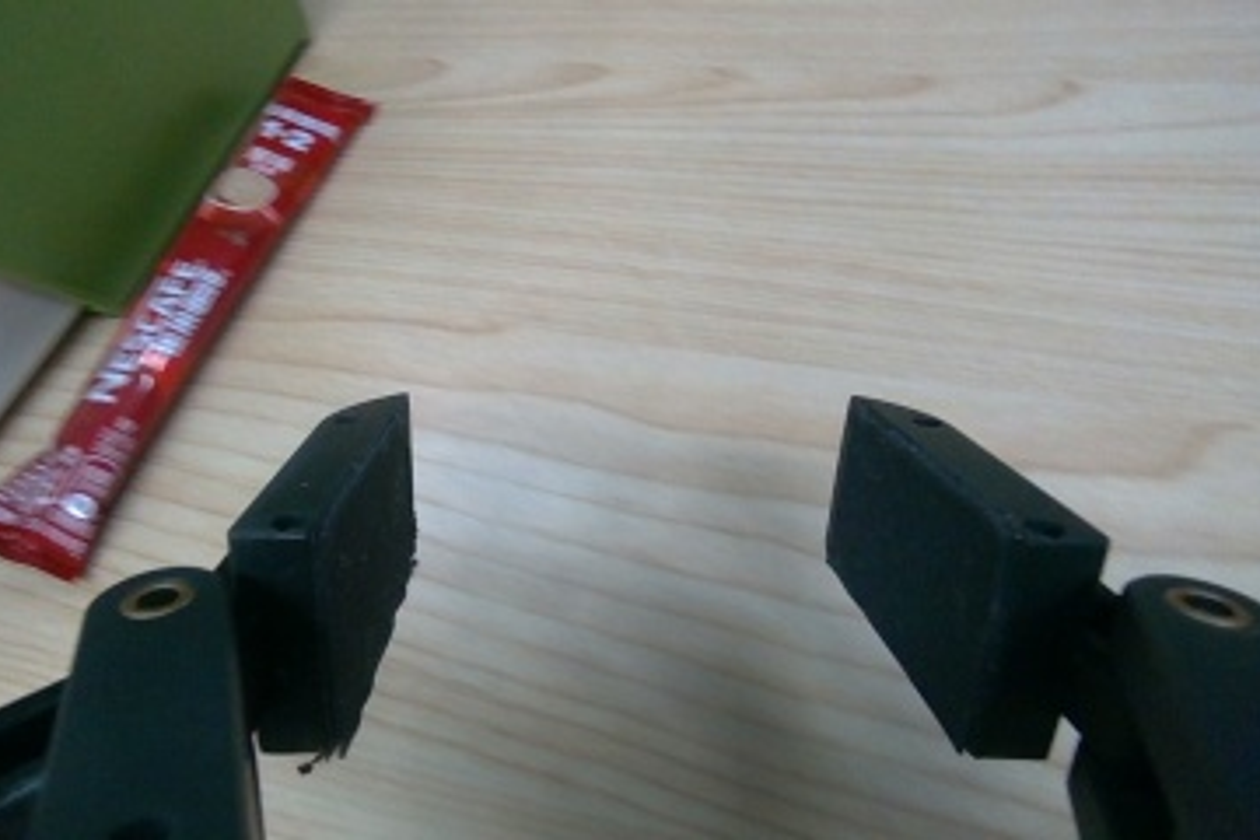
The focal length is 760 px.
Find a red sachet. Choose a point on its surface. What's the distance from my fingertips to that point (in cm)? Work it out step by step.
Where the fingertips would meet: at (608, 463), depth ≈ 11.2 cm
Red sachet: at (36, 519), depth ≈ 14.8 cm
Forward = object depth - fingertip depth = 14.8 - 11.2 = 3.6 cm
Right of the fingertips ≈ -10.9 cm
Down from the fingertips ≈ 1.3 cm
Distance = sqrt(forward^2 + right^2 + down^2) = sqrt(3.6^2 + (-10.9)^2 + 1.3^2) = 11.6 cm
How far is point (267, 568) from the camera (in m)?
0.069
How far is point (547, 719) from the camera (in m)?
0.122
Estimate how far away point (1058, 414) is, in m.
0.138
